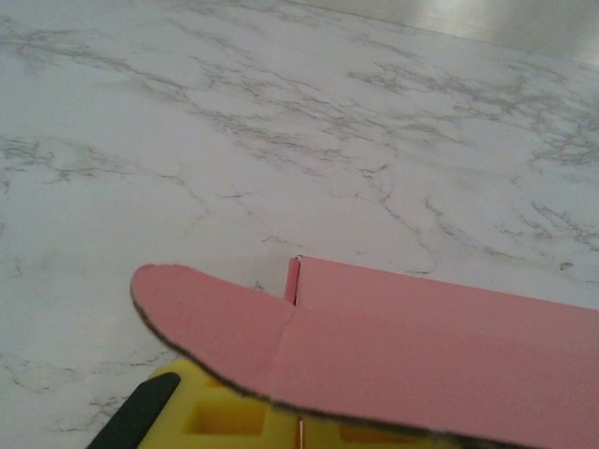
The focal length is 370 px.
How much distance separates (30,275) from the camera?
7.16 inches

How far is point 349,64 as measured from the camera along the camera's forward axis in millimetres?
398

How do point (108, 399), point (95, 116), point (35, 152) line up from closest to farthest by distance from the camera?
point (108, 399) → point (35, 152) → point (95, 116)

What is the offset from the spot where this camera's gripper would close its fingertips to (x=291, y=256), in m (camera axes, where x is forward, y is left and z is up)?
(0.125, 0.005, 0.009)

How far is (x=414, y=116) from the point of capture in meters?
0.353

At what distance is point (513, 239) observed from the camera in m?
0.269

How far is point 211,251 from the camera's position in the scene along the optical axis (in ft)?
0.696

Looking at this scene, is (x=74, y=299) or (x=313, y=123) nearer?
(x=74, y=299)

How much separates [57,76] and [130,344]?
0.775ft

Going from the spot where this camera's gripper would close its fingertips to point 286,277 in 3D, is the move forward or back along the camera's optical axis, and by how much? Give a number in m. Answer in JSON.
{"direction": "forward", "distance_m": 0.114}

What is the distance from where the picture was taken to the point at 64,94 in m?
0.274

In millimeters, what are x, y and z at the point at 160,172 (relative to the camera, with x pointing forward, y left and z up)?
(243, 91, 33)

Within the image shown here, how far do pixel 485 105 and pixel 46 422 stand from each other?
0.449 m

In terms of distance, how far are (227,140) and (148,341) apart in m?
0.159

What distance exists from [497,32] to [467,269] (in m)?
0.446

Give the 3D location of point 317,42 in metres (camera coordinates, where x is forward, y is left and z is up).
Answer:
(0.417, -0.022, 0.206)

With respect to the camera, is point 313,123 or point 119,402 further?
point 313,123

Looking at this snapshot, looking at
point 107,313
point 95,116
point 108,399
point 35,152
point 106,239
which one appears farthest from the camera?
point 95,116

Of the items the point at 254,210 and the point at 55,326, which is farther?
the point at 254,210

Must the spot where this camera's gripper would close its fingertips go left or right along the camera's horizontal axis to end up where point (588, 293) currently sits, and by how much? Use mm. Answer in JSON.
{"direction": "right", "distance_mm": 198}

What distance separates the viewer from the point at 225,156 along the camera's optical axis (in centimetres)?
26.5

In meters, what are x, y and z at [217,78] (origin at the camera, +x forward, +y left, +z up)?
(0.329, 0.073, 0.131)

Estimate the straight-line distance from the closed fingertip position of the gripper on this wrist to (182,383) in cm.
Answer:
4.0

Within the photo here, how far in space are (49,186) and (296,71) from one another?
0.245 m

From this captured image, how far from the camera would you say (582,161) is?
363mm

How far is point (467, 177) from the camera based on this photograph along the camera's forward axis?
307 millimetres

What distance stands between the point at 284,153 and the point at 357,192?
6.3 cm
